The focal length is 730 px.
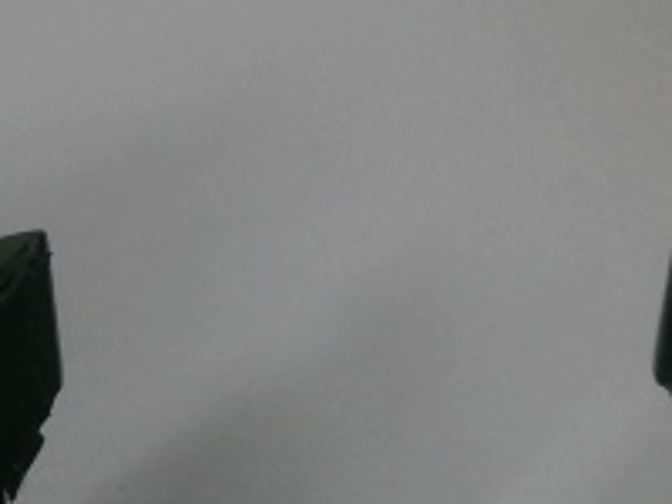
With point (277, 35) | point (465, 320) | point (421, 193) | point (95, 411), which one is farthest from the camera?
point (277, 35)

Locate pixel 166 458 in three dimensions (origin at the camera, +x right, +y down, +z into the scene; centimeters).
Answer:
(-3.3, 4.0, 14.1)

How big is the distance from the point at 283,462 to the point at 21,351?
73mm

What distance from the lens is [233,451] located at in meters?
0.14

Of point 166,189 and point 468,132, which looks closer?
point 166,189

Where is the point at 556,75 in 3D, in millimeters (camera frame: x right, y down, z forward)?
(66, -54, 223)

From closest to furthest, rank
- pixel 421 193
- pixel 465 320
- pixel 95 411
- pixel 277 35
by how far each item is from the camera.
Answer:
pixel 95 411
pixel 465 320
pixel 421 193
pixel 277 35

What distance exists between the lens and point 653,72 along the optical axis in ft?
0.76

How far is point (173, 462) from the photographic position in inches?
5.53

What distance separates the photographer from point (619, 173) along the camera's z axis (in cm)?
20.3

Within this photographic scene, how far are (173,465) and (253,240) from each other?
5.6cm

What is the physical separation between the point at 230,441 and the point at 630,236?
113 millimetres

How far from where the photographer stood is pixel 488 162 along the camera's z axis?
19.8 centimetres

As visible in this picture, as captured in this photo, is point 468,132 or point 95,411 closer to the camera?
point 95,411

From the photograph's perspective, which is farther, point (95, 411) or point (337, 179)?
point (337, 179)

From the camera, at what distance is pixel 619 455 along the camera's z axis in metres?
0.15

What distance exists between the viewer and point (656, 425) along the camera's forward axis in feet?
0.53

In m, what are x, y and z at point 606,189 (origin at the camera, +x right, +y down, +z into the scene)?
(0.071, -0.017, 0.198)

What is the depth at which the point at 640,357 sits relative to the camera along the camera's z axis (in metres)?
0.17

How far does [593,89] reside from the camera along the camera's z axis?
22.2 cm

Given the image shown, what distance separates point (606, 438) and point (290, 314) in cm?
7.1

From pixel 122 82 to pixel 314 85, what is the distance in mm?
54
